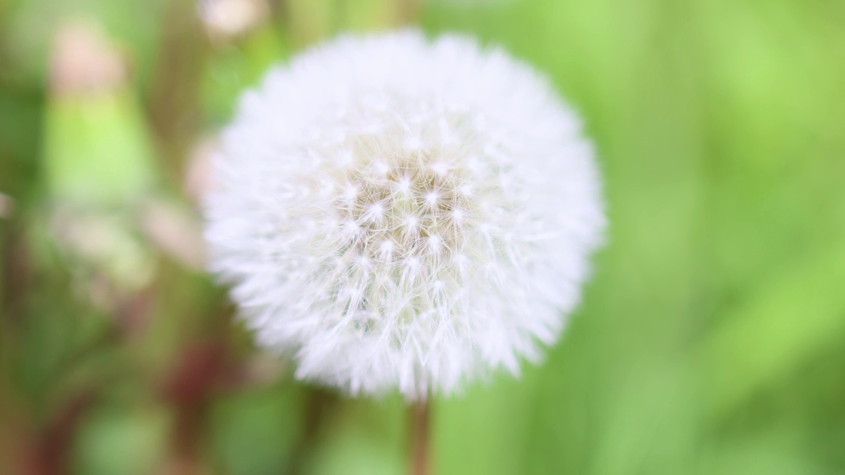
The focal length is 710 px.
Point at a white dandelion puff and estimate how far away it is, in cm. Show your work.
Pixel: (406, 214)
Edges: (206, 210), (602, 214)
Apparent span = √((602 − 206)² + (214 − 210)²) = 396 px
Physical span ≈ 4.5 cm
Distance from the camera = focal length × physical span ÷ apparent span = 710 × 4.5 ÷ 396 = 8.1 cm
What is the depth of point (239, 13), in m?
0.105
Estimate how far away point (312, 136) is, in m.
0.082
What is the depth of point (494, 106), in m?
0.084
